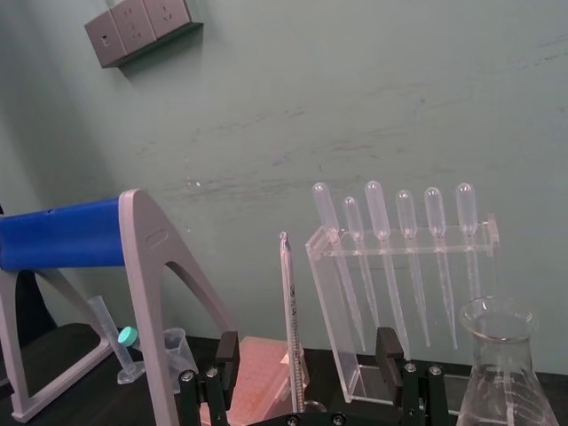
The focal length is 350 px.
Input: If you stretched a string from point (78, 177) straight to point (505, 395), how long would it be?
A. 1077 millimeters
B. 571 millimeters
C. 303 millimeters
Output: A
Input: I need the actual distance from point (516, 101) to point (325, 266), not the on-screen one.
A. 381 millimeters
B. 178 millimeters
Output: A
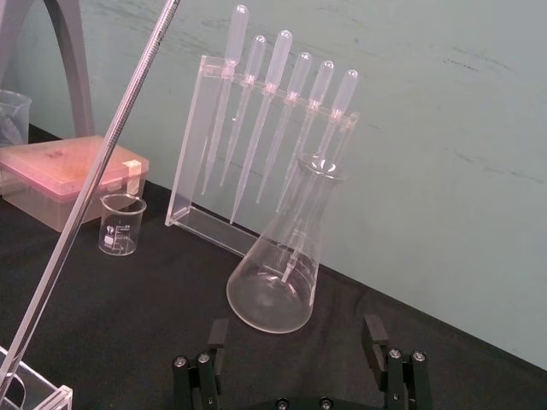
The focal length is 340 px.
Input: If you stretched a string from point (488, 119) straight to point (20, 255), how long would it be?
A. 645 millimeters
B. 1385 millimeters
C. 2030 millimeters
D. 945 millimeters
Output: A
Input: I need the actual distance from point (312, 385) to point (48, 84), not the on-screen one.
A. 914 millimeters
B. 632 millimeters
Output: A
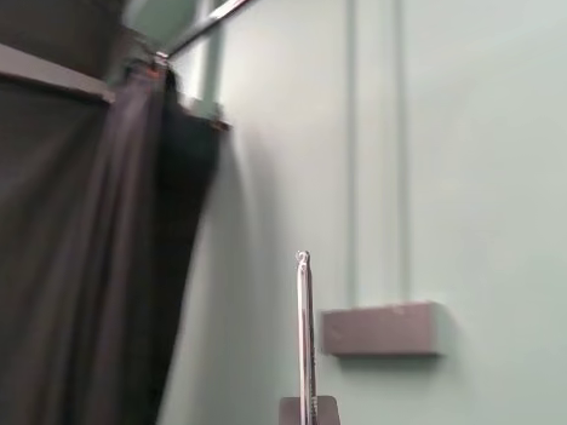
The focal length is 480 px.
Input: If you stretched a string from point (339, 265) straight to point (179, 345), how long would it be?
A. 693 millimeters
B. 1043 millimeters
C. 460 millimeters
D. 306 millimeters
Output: A
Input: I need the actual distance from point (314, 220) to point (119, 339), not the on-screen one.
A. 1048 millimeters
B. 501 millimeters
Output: B
